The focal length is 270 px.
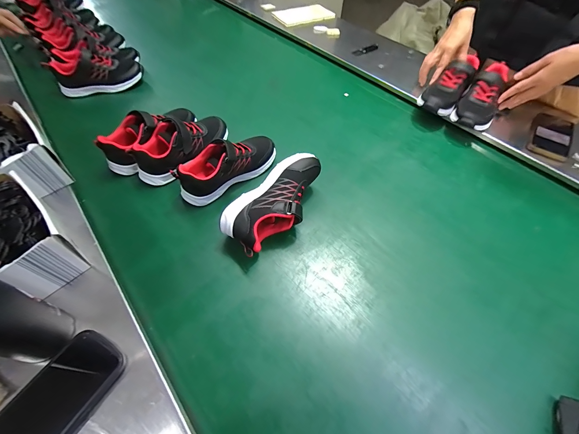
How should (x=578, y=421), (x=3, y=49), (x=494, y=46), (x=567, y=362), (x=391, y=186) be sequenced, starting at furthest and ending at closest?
(x=3, y=49) → (x=494, y=46) → (x=391, y=186) → (x=567, y=362) → (x=578, y=421)

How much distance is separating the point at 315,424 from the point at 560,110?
0.884 metres

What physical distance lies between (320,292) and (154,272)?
0.271 meters

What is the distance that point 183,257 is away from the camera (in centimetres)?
45.5

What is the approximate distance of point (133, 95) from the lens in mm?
770

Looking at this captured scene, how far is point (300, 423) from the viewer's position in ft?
1.065

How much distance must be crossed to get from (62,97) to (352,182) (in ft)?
2.470

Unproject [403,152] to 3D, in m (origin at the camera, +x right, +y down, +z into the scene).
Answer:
(0.256, -0.143, 0.600)

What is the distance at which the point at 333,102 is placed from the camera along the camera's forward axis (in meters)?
0.713

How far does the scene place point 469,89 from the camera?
642 mm

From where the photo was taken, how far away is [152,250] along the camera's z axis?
0.460 m

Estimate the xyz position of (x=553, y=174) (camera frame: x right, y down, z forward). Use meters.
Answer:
(0.554, -0.089, 0.562)

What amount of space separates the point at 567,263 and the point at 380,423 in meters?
0.416

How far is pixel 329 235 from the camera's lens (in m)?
0.483

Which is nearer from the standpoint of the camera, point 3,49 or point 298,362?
point 298,362

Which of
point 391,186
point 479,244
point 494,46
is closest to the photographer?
point 479,244

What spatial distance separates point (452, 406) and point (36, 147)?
2.377ft

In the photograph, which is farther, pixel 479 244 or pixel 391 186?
pixel 391 186

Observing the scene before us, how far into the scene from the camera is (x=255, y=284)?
1.405ft

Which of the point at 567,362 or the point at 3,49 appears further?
the point at 3,49

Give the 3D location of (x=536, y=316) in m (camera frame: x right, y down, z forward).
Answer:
(0.367, 0.147, 0.398)

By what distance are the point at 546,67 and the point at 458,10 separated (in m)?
0.243

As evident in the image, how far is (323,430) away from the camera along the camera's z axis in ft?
1.047
